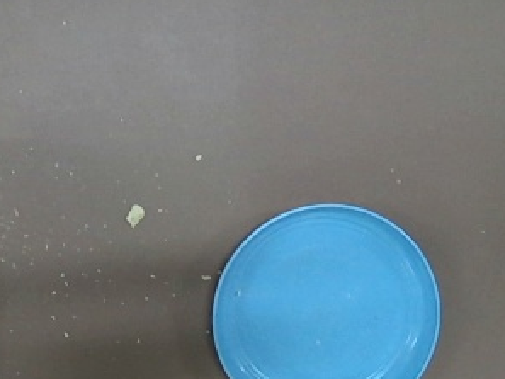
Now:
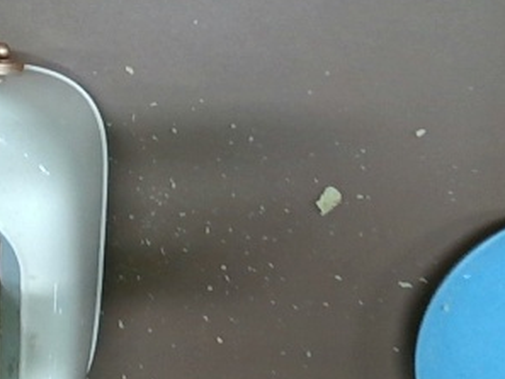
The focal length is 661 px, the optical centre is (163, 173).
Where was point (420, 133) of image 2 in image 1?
[199, 157]
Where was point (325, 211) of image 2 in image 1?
[134, 224]
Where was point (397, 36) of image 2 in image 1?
[170, 88]
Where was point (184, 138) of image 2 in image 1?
[21, 177]
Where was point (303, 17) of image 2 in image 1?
[99, 81]
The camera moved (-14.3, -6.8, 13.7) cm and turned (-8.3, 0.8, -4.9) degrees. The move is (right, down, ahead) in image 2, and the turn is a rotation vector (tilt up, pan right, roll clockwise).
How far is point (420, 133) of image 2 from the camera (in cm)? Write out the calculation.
Match in image 1: (199, 157)
Lens distortion: small
With the camera's turn undone = (199, 157) rotated by (8.3, -0.8, 4.9) degrees = (196, 63)
Parallax in x = 196 − 420 = -224 px
Pixels from centre = 196 − 163 = 33 px
Depth = (focal length × move right − pixels from centre × move ahead) ÷ parallax = (661 × (-14.3) − 33 × 13.7) ÷ (-224) = (-9452.3 − 452.1) ÷ (-224) = -9904.4 ÷ (-224) = 44.2 cm
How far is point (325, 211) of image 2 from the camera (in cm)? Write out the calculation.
Match in image 1: (134, 224)
Lens distortion: small
With the camera's turn undone = (134, 224) rotated by (8.3, -0.8, 4.9) degrees = (125, 125)
Parallax in x = 125 − 325 = -200 px
Pixels from centre = 125 − 163 = -38 px
Depth = (focal length × move right − pixels from centre × move ahead) ÷ parallax = (661 × (-14.3) − (-38) × 13.7) ÷ (-200) = (-9452.3 − (-520.6)) ÷ (-200) = -8931.7 ÷ (-200) = 44.7 cm
